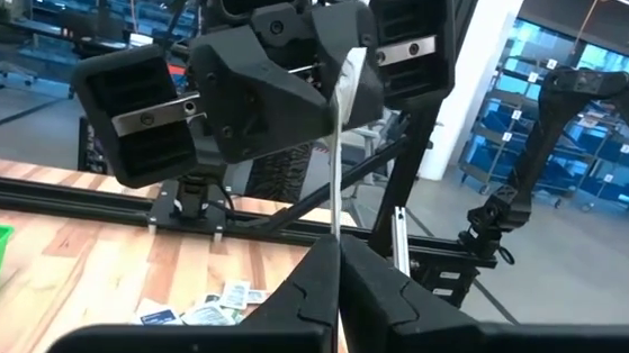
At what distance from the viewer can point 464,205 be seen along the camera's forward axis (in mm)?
3924

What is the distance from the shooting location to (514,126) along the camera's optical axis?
4223mm

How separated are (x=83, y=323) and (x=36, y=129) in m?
3.47

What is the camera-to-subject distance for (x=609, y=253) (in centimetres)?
369.0

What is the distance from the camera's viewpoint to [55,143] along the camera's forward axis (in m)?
2.90

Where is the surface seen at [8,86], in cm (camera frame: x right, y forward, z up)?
(-327.4, 380.7, 97.0)

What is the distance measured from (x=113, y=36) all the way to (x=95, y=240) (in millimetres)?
3810

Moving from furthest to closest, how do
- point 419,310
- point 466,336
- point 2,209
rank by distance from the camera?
1. point 2,209
2. point 419,310
3. point 466,336

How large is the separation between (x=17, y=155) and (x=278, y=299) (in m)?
3.25

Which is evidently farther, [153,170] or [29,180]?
[29,180]

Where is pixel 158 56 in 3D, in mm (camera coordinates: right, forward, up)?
(-72, 167, 55)

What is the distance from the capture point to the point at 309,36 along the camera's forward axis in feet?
0.61

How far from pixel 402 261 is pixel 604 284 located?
326.8cm

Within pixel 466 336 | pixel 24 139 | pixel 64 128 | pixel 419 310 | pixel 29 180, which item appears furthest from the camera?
pixel 64 128

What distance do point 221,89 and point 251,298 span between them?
1.287 feet

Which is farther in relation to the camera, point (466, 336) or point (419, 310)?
point (419, 310)

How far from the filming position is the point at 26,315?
0.37 meters

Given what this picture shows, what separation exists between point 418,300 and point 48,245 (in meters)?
0.58

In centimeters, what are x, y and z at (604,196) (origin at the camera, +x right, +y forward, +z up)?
(372.3, 471.8, -25.4)

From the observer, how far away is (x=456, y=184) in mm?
4603

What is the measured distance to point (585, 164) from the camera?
4.66 meters

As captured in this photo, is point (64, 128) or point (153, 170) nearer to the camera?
point (153, 170)

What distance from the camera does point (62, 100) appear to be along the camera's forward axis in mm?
4008
